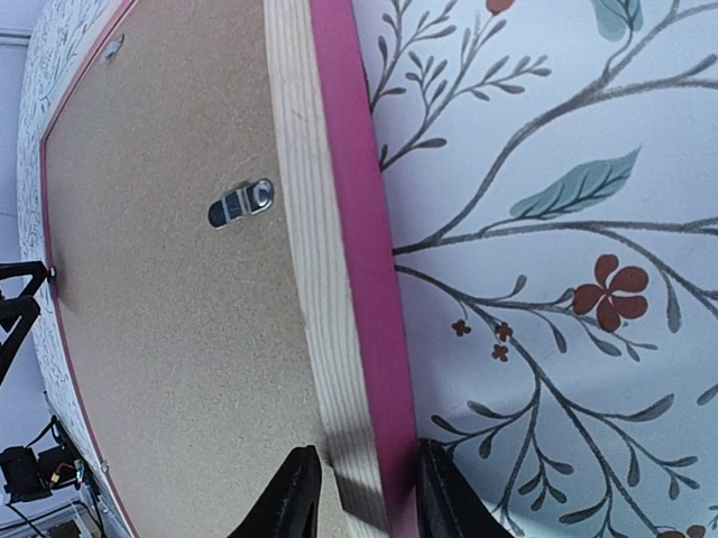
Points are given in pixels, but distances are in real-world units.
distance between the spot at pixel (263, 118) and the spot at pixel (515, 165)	6.8 centimeters.
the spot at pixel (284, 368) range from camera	10.6 centimeters.
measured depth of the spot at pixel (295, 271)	9.0 centimeters.
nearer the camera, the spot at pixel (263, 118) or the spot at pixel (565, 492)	The spot at pixel (565, 492).
